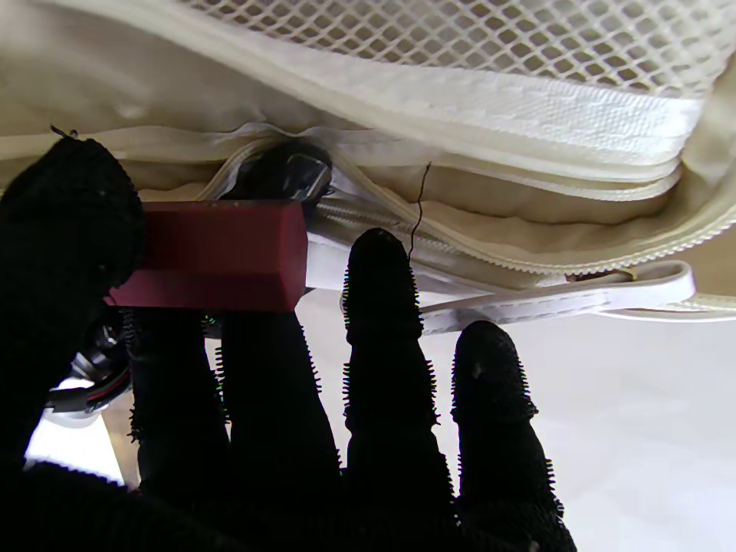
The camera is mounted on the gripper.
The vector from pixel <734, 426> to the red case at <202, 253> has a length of 472 mm.
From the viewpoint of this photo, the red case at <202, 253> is 96 mm away.
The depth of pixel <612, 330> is 421 mm.
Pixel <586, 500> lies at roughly 448 mm from the camera.
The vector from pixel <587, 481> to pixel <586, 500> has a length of 20 mm.
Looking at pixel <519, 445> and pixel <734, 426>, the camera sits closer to pixel <519, 445>.
